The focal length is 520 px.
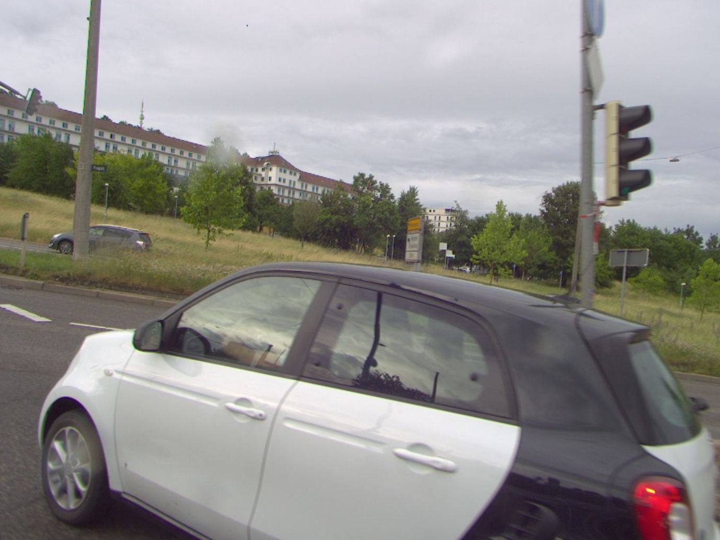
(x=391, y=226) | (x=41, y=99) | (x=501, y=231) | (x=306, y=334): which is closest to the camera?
(x=306, y=334)

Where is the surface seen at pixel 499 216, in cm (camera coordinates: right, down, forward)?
(1058, -389, 3879)

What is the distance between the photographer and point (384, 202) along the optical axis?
71.9m

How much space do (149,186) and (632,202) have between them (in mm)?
80551

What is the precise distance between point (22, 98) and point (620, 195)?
2364 centimetres

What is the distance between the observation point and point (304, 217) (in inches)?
2210

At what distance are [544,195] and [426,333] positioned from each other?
7512cm

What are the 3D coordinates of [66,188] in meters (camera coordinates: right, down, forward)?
(-44.98, -11.99, 81.81)

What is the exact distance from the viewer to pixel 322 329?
3684mm

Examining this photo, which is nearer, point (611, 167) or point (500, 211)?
point (611, 167)

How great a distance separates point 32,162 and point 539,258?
74.7 m

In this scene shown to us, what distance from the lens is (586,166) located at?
462cm

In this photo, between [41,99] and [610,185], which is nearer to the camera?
[610,185]

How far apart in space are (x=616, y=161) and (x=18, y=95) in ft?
74.0

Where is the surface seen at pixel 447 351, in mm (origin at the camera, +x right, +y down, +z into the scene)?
(524, 470, 3082)

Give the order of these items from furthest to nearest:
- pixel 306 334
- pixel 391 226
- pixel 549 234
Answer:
pixel 391 226, pixel 549 234, pixel 306 334

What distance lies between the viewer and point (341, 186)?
73.5 m

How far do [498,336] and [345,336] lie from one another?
1.94 m

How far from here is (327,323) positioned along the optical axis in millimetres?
3739

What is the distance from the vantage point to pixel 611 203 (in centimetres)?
453

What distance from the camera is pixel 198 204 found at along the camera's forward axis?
34240 mm

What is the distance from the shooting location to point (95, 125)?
16258 millimetres

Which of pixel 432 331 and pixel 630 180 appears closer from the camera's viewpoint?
pixel 432 331
